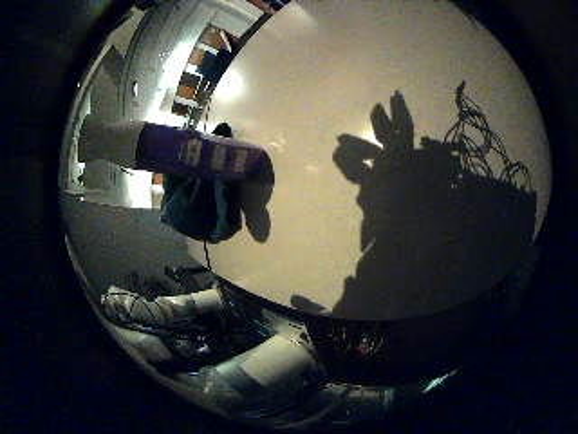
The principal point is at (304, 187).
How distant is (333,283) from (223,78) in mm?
836

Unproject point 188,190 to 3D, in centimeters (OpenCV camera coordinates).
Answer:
(-21.1, 1.7, 19.4)

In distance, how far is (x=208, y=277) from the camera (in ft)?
3.314

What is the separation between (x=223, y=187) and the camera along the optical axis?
0.638ft

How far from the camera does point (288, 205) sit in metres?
0.141

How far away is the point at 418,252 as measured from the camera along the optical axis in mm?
67

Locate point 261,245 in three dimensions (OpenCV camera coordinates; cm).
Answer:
(-6.1, 8.4, 16.5)

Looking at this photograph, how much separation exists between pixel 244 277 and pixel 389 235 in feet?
0.773

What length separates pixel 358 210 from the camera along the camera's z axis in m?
0.097

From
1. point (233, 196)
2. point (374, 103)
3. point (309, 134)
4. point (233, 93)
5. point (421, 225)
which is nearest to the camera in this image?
point (421, 225)

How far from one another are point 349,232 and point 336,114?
101 millimetres

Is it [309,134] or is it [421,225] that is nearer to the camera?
[421,225]

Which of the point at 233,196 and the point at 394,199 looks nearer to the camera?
the point at 394,199

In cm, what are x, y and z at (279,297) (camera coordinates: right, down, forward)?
(-3.6, 14.8, 13.8)

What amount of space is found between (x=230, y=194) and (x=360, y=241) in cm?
19.8

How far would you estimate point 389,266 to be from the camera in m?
0.077

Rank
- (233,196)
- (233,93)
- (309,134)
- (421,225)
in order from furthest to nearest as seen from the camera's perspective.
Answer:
(233,93)
(233,196)
(309,134)
(421,225)

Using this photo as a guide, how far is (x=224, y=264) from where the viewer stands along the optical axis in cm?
24.7

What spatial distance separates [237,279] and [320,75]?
35.4 centimetres

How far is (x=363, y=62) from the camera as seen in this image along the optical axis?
10.0 centimetres

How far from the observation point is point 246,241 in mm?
189

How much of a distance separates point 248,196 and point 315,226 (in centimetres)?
12.1

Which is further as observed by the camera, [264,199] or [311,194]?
[264,199]
